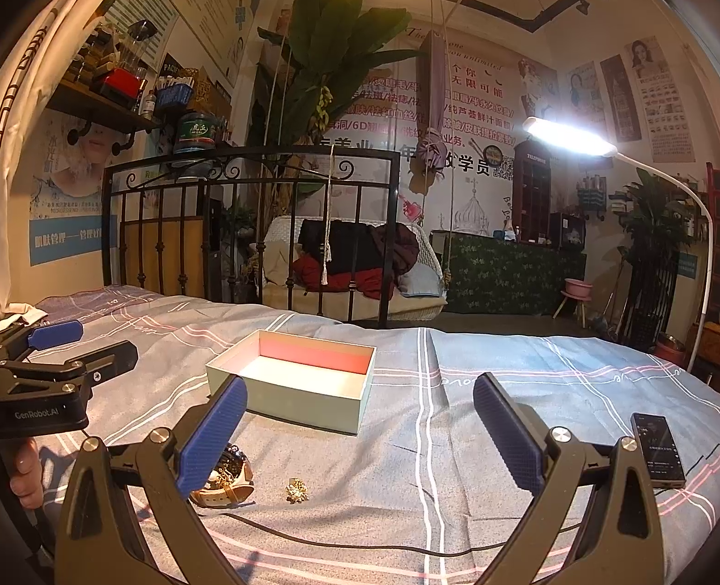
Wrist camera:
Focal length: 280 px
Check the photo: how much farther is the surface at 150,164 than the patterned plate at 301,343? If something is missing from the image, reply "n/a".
n/a
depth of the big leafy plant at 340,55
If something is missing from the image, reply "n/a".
The camera is 1.54 m from the big leafy plant at 340,55.
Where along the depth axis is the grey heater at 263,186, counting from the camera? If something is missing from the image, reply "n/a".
n/a
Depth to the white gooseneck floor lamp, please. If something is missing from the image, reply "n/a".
Estimated at 0.34 m.
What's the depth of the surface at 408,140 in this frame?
It's roughly 2.53 m from the lens.
